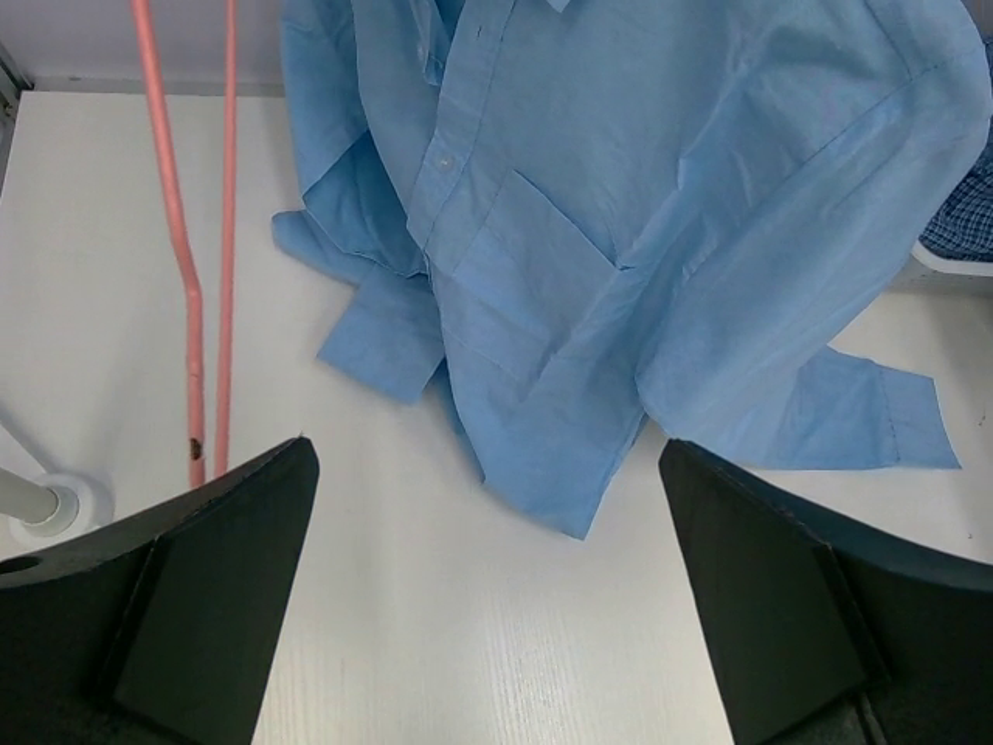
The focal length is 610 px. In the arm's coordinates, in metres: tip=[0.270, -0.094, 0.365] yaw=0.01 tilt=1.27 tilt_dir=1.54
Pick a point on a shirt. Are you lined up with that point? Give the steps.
Shirt: at (621, 233)
Where the gripper would land if lowered vertically: (423, 576)
Error right in the image ≈ 0.091 m
Error up in the image ≈ 0.170 m
Image right, in the arm's axes = (cos(yaw), sin(yaw)) = (cos(0.01), sin(0.01)) = (1.000, 0.010)
Image up, in the arm's axes = (-sin(yaw), cos(yaw)) = (-0.010, 1.000)
Move = error right × image right + error up × image up = 0.091 × (1.000, 0.010) + 0.170 × (-0.010, 1.000) = (0.089, 0.171) m
Target = tip + move = (0.270, -0.094) + (0.089, 0.171) = (0.359, 0.077) m
Distance to move = √(0.089² + 0.171²) = 0.193 m
Lined up (within 0.02 m)? 0.193 ≥ 0.02, so no
